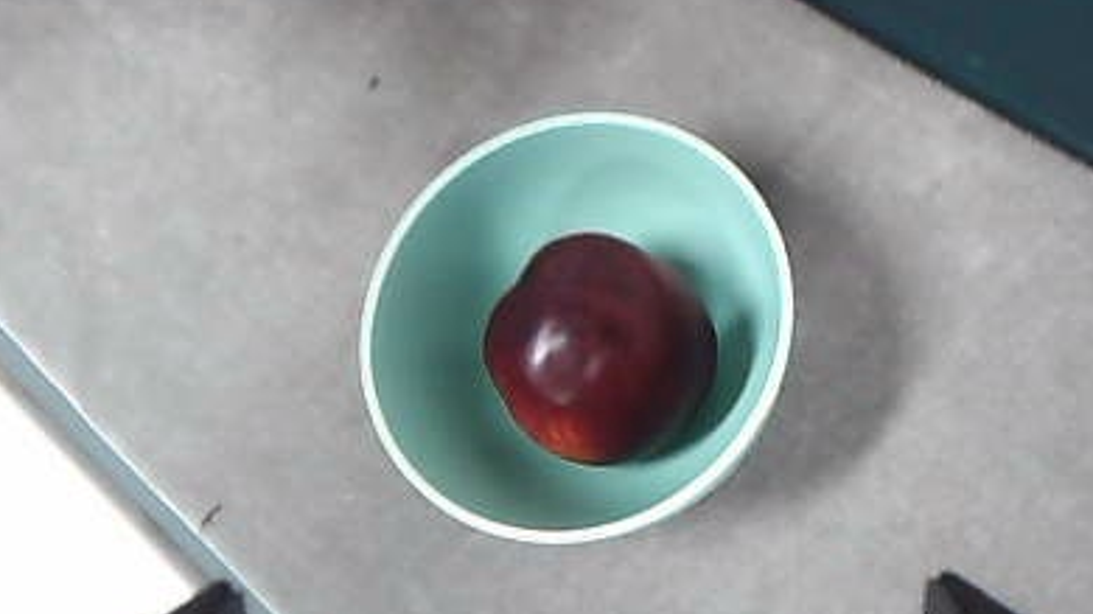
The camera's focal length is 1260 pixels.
**Question:** How wide should I open the fingers to get around the plum?
A: 2.6 cm
B: 3.9 cm
C: 5.8 cm
D: 1.7 cm
**Answer:** C

**Question:** The bowl is how far from the camera?
A: 35.1 cm
B: 65.3 cm
C: 121.7 cm
**Answer:** A

**Question:** How far is the plum from me, looking through this camera?
A: 32.5 cm
B: 15.7 cm
C: 22.6 cm
D: 10.9 cm
**Answer:** A

